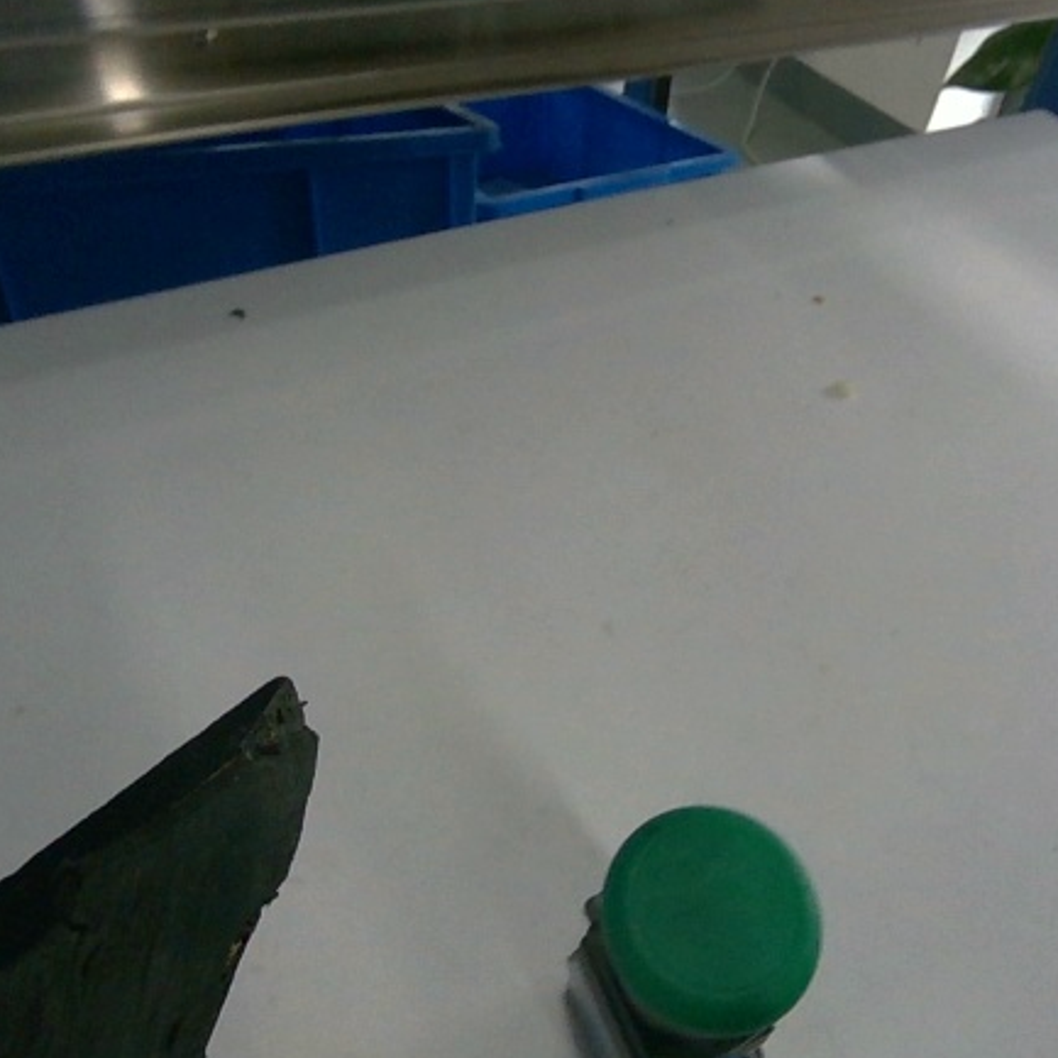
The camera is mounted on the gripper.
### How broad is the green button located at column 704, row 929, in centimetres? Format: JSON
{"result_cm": 3.6}

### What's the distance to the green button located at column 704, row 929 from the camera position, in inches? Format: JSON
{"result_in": 6.3}

